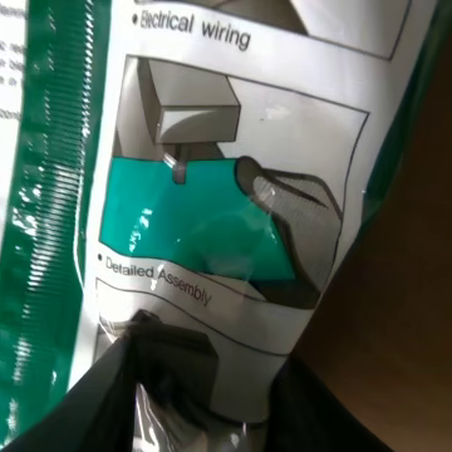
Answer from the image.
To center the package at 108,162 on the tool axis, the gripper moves 0.021 meters left and 0.045 meters up.
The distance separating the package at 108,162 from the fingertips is 0.053 meters.
